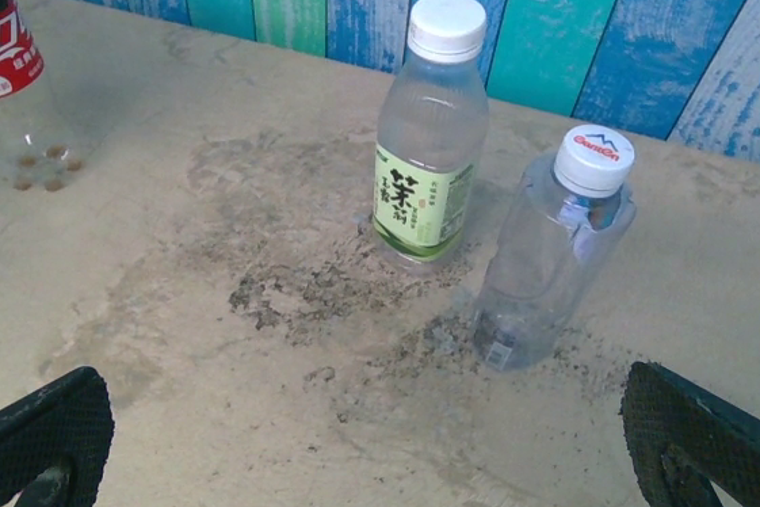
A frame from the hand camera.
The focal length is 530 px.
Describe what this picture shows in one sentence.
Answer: Clear plastic bottles stand on a stained beige surface in front of a panel of blue and green planks, with the dark tips of a gripper at the bottom corners.
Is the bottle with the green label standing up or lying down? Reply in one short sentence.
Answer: It is standing upright.
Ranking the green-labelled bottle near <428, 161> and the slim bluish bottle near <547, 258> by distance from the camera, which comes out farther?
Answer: The green-labelled bottle
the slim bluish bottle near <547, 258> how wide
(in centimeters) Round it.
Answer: 5 cm
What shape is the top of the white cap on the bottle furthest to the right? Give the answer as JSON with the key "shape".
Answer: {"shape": "round"}
